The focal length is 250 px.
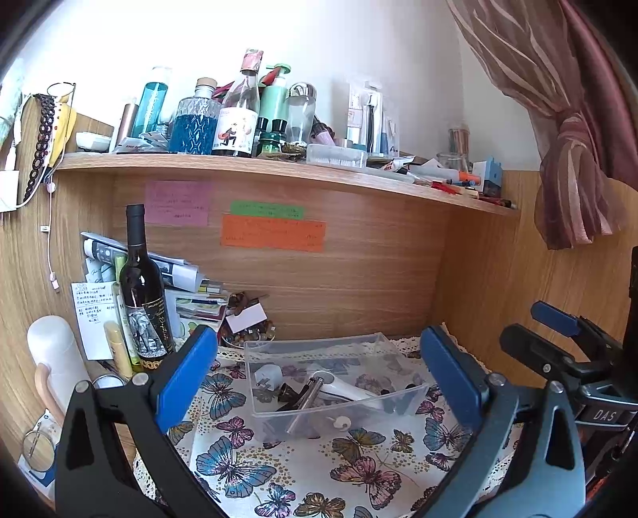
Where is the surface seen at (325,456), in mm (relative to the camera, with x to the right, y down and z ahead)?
(8, 260, 244)

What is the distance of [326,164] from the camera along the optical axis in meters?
0.244

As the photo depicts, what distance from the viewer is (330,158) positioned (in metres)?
0.239

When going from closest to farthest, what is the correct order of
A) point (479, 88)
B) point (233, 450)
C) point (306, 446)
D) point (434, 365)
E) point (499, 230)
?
point (434, 365)
point (233, 450)
point (306, 446)
point (499, 230)
point (479, 88)

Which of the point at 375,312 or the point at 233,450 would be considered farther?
the point at 375,312

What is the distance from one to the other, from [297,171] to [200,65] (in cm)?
41.4

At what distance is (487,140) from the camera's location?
452 mm

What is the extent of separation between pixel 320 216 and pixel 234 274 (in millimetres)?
211

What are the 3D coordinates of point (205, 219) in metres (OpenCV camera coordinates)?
(-0.222, -0.074, 0.438)

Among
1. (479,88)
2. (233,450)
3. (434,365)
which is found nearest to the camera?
(434,365)

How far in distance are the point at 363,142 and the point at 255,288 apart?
36.6 centimetres

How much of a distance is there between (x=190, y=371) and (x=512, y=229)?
51.8 centimetres

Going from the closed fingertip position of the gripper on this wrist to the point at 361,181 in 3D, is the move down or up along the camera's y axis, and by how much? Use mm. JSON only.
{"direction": "up", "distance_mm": 121}

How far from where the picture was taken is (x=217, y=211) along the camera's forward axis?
43.9cm

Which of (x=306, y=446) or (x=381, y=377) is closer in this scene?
(x=306, y=446)

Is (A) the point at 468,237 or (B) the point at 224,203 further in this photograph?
(A) the point at 468,237

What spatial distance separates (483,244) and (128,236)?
63.6 centimetres

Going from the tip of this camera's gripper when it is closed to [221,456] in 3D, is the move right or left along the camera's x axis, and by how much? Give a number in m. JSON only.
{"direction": "left", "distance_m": 0.123}

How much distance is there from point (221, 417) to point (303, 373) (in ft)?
0.579

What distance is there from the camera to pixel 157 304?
0.928 ft

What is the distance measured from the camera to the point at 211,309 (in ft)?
1.185

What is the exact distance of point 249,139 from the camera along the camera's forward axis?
26.5 cm

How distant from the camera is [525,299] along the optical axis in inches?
12.80

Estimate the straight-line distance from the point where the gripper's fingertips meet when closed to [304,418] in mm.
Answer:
204

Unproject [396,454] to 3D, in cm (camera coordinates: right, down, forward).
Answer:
(10.6, 27.2, 24.7)

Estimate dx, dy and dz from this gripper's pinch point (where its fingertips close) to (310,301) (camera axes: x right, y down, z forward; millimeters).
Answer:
(-21, 61, 401)

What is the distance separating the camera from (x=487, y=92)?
1.352ft
